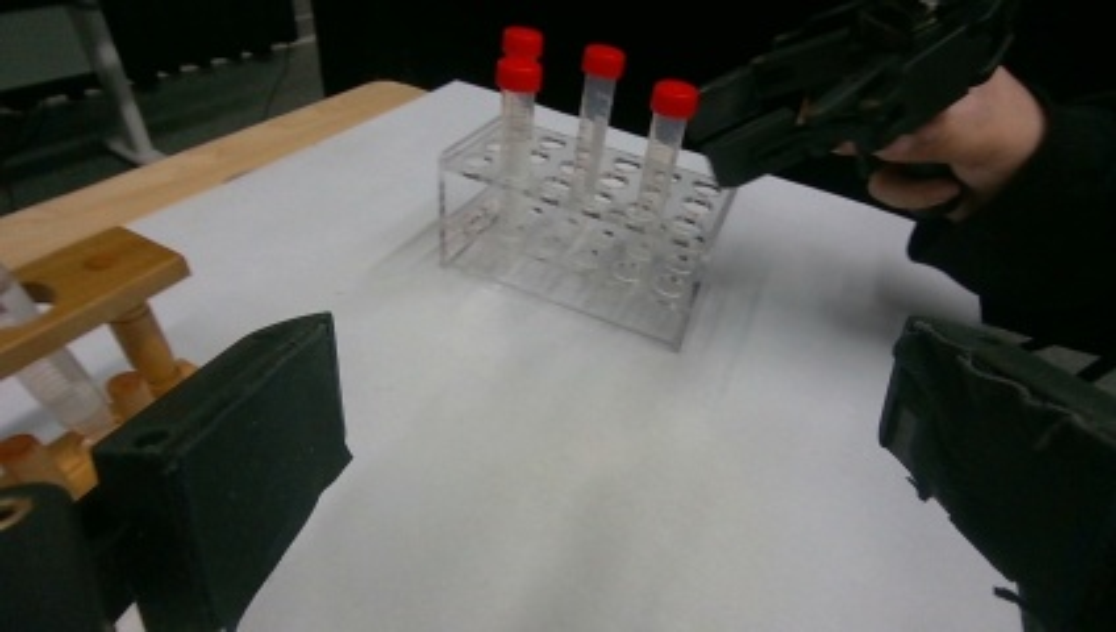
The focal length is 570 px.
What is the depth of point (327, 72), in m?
1.386
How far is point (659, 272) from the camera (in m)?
0.296
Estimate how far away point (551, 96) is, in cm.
119.4
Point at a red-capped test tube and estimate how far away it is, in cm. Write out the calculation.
Position in the image: (675, 93)
Endpoints: (650, 223), (679, 79)
Size in pixels = √((679 - 650)² + (223 - 79)²) = 147 px
Actual size ≈ 7.1 cm
Depth = focal length × actual size / size in pixels = 570 × 7.1 / 147 = 27.5 cm
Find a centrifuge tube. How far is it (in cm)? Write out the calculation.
Position in the image: (601, 59)
Endpoints: (574, 204), (606, 47)
Size in pixels = √((606 - 574)² + (204 - 47)²) = 160 px
Actual size ≈ 8.6 cm
Depth = focal length × actual size / size in pixels = 570 × 8.6 / 160 = 30.6 cm
